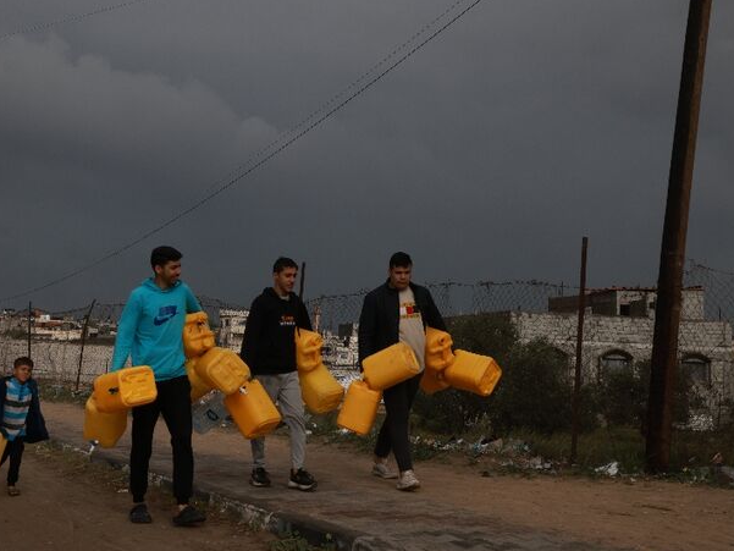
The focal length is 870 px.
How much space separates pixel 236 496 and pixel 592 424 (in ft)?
31.4

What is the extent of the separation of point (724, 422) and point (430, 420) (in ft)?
13.8

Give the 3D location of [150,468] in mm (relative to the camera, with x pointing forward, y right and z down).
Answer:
(8235, -2067, 1845)

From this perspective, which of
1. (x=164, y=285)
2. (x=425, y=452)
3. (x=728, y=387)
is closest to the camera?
(x=164, y=285)

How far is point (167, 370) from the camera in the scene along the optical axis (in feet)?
20.2

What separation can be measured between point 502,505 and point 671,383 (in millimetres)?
2910

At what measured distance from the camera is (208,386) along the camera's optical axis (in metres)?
6.90

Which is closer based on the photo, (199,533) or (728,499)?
(199,533)

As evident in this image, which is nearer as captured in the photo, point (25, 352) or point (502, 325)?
point (502, 325)

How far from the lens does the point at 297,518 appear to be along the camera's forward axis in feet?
18.8

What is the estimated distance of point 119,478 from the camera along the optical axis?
8226 mm

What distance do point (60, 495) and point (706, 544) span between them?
5.09 meters

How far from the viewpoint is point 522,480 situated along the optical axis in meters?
8.28

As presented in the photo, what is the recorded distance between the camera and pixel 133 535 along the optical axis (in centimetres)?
576

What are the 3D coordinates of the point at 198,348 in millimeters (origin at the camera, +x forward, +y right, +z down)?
(6546, -1280, 557)

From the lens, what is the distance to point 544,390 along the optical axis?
43.6ft

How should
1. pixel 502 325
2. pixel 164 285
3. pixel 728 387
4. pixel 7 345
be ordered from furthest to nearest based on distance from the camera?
pixel 7 345 > pixel 728 387 > pixel 502 325 > pixel 164 285

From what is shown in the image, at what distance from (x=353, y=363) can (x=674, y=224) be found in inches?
797

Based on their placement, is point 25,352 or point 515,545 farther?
point 25,352

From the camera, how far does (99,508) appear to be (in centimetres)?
673

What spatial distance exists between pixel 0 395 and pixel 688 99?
7292 millimetres

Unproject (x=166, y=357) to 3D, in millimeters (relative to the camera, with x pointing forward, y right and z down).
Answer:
(6159, -1433, 586)

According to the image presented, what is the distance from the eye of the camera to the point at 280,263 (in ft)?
23.6
